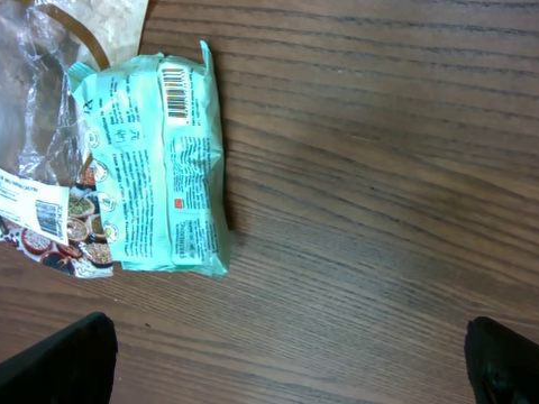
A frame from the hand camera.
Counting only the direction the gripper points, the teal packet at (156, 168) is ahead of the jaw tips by 116 millimetres.
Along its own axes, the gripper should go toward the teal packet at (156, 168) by 79 millimetres to the left and 4 millimetres up.
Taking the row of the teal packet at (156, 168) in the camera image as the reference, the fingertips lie below it.
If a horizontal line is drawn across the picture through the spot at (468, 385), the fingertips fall above it.
